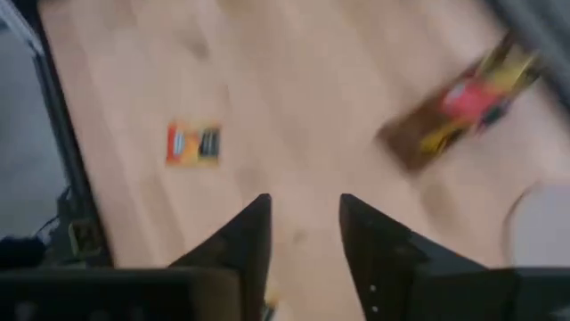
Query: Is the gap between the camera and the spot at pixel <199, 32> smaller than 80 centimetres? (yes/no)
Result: Yes
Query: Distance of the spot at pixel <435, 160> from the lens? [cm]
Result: About 43.9 centimetres.
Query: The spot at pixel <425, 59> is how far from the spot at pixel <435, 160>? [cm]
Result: I'd say 17.6 centimetres.
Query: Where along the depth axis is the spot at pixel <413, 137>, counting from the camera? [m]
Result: I'd estimate 0.439 metres.
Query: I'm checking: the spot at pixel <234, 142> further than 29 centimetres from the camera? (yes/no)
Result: Yes
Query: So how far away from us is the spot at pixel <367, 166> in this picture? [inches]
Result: That's 17.1 inches.
